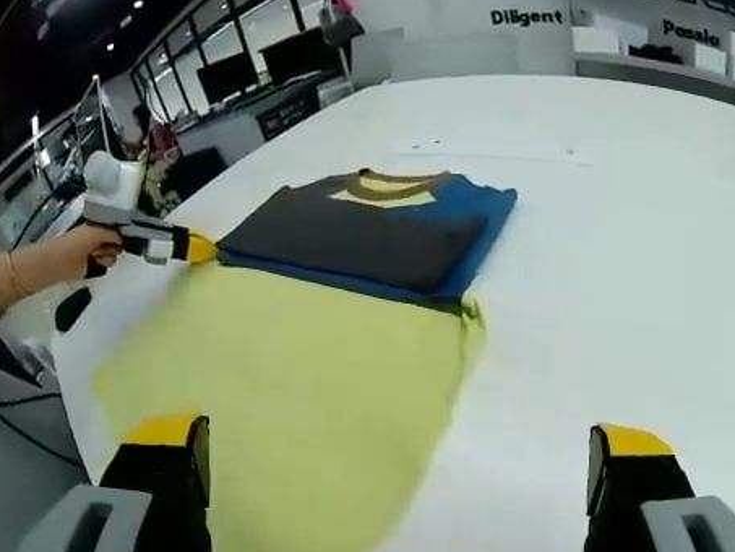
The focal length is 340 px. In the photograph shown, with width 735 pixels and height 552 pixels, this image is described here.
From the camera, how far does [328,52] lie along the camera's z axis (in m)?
2.397

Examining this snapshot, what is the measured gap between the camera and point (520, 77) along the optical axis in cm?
77.6

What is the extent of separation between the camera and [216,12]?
10.545 ft

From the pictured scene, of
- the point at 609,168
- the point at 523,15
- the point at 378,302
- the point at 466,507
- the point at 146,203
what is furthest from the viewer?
the point at 523,15

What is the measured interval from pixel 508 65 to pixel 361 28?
1785 mm

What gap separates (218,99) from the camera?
8.069ft

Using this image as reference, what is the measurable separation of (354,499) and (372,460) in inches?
1.02

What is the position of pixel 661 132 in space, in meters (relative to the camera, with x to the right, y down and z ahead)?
(0.478, -0.238, 0.369)

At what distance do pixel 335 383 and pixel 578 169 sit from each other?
358mm

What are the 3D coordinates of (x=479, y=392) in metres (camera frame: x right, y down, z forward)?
(0.066, 0.070, 0.189)

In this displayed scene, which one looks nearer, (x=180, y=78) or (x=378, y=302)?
(x=378, y=302)

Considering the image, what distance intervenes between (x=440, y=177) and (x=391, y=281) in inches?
7.15

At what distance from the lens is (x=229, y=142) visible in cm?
220.8

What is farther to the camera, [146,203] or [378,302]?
[146,203]

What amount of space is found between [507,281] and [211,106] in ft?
9.871

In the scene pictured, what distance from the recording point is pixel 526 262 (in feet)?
0.840

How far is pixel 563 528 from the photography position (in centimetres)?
11.2

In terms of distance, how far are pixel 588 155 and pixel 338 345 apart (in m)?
0.389

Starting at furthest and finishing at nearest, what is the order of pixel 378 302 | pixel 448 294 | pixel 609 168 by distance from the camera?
pixel 609 168 → pixel 378 302 → pixel 448 294

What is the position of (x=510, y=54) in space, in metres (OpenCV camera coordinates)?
(0.440, -0.705, 0.849)

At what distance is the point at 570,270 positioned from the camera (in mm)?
236

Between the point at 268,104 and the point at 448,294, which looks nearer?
the point at 448,294

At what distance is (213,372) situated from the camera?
26.2 cm
